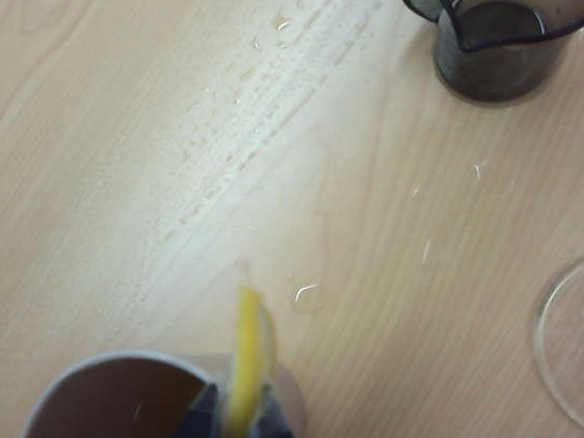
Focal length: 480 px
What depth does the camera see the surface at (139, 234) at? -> 24.1cm.
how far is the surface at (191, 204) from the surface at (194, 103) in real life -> 5.2cm.
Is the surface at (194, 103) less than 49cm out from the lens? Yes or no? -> Yes.
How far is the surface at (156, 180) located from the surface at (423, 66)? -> 14.0cm.
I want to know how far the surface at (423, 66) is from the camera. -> 22.3cm.
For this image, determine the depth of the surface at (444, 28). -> 19.6cm.
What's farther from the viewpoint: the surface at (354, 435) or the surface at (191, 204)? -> The surface at (191, 204).
